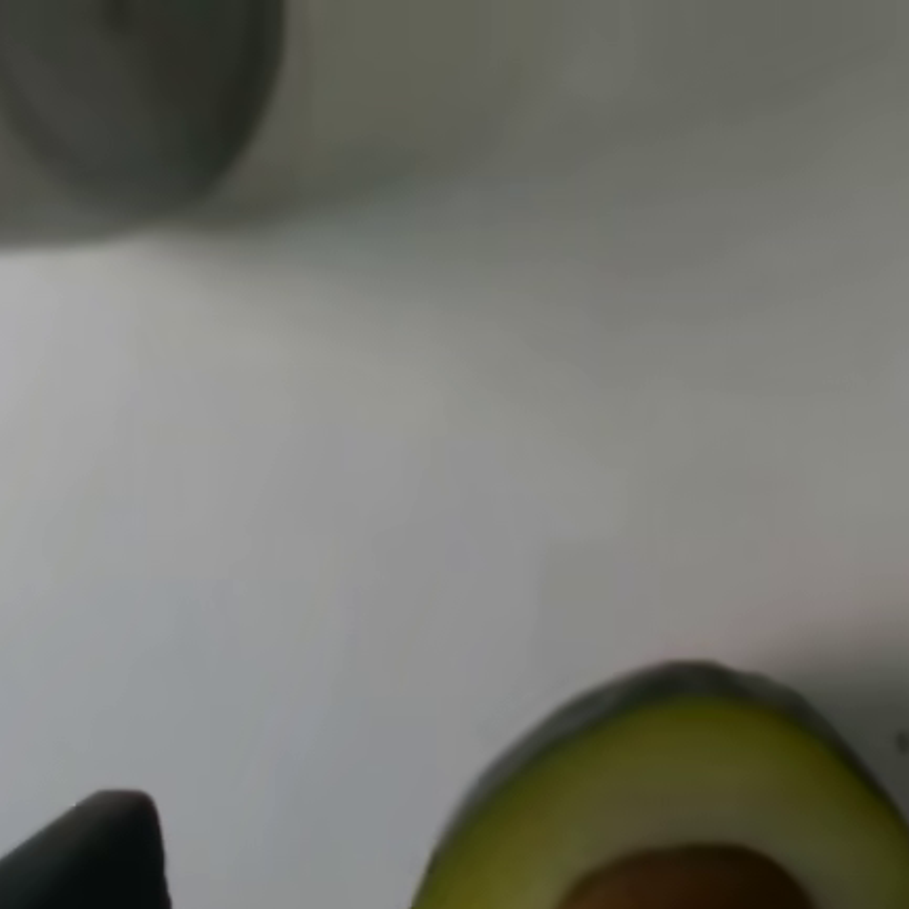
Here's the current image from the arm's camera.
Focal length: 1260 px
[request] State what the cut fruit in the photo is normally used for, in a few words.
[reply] Eating
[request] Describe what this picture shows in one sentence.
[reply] A halved avocado with its pit still in it sits on a pale surface, with a blurry grey rounded object at the top left and a dark object at the bottom left corner.
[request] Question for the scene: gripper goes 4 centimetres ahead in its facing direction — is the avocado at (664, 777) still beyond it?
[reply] No.
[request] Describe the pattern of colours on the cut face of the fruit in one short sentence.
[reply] It has a green rim that fades to paler yellow-green around a brown centre.
